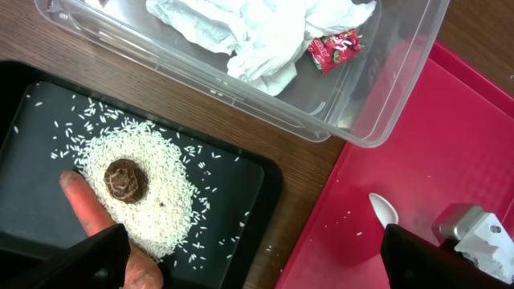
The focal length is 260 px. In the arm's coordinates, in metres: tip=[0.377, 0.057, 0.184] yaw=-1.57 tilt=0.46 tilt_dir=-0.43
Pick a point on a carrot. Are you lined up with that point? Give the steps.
Carrot: pixel (143, 275)
Spot straight below the gripper: (220, 168)
Offset right in the image ≈ -0.075 m
Offset up in the image ≈ -0.096 m
Image right, in the arm's axes = (cos(yaw), sin(yaw)) = (cos(-1.57), sin(-1.57)) = (0.001, -1.000)
Image up, in the arm's axes = (-sin(yaw), cos(yaw)) = (1.000, 0.001)
Move = offset right · image right + offset up · image up = -0.075 · (0.001, -1.000) + (-0.096) · (1.000, 0.001) = (-0.096, 0.075) m
Goal = tip + move = (0.377, 0.057) + (-0.096, 0.075) = (0.281, 0.132) m
Distance to move = √((-0.096)² + 0.075²) = 0.122 m
Lined up (within 0.02 m)? 0.122 ≥ 0.02, so no
